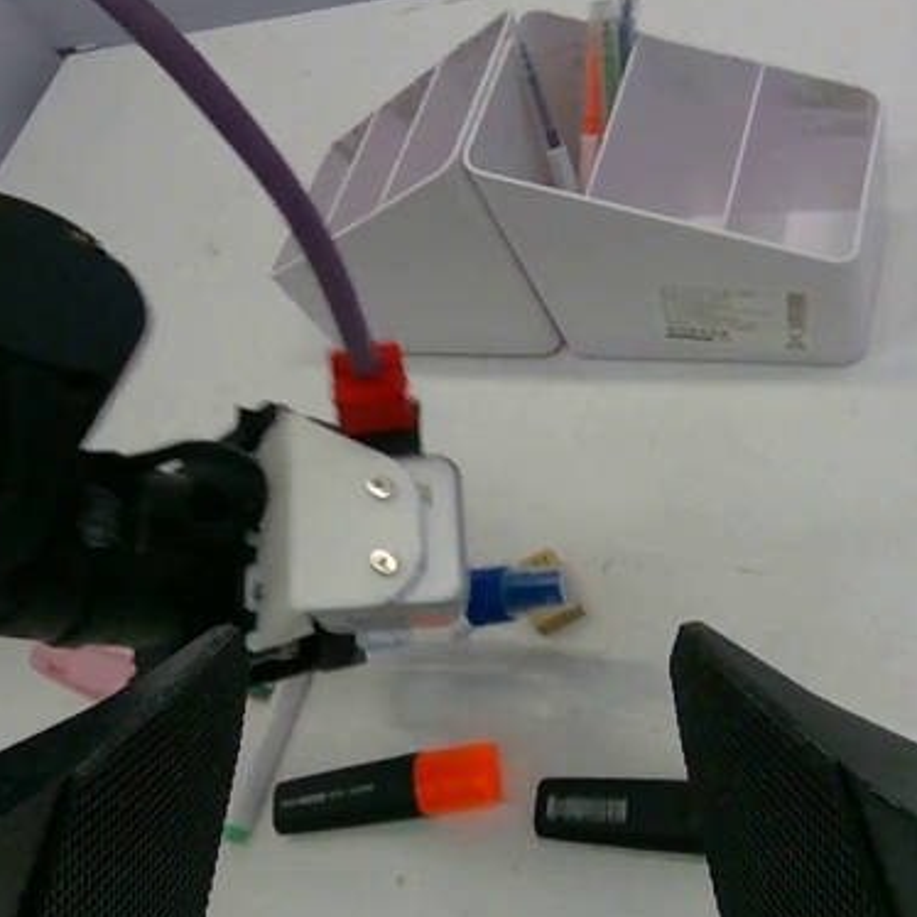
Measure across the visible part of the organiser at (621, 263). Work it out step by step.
Actual span ≈ 13.5 cm
Edge pixels: (670, 356), (679, 45)
Span in pixels = √((679 − 670)² + (356 − 45)²) = 311 px
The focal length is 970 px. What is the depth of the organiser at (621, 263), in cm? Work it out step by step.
Distance = focal length × actual span ÷ span in pixels = 970 × 13.5 ÷ 311 = 42.1 cm
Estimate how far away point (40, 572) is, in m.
0.25
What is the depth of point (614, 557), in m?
0.43
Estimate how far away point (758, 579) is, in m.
0.40
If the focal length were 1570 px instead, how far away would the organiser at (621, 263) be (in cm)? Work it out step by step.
Distance = focal length × actual span ÷ span in pixels = 1570 × 13.5 ÷ 311 = 68.2 cm
